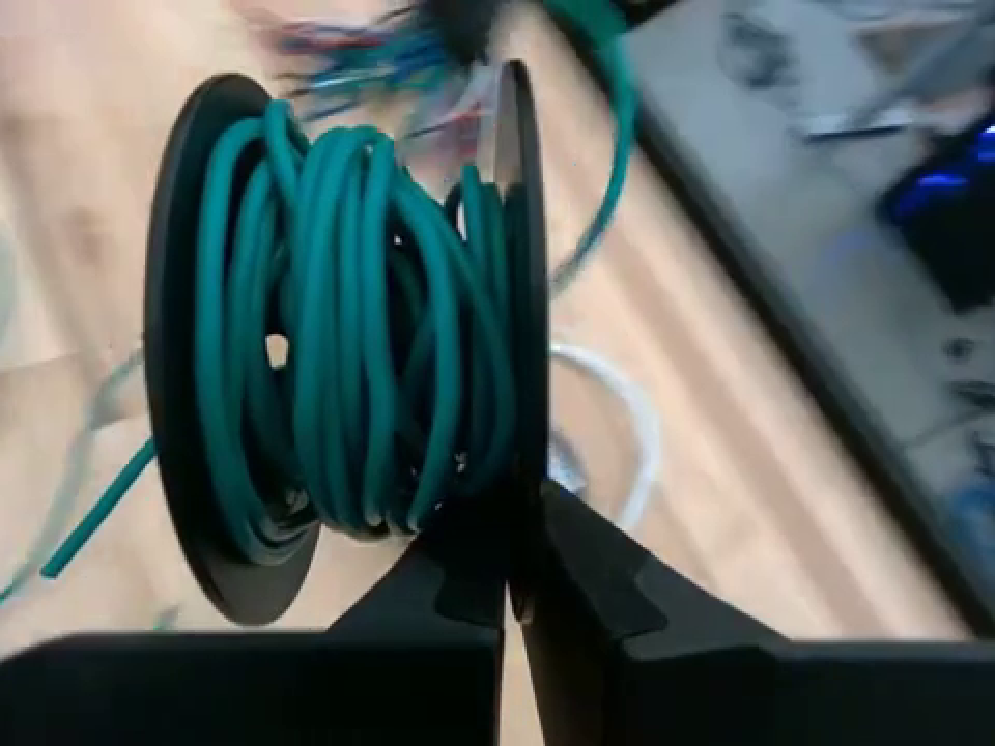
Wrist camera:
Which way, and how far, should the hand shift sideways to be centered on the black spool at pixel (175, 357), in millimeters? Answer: 45 millimeters to the left, approximately.
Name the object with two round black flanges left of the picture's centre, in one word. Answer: Spool
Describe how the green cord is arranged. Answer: It is wound in loose loops, with a cut end sticking out.
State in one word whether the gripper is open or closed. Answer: Closed
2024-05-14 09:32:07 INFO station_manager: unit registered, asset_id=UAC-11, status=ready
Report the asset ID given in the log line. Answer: The asset ID is UAC-11.
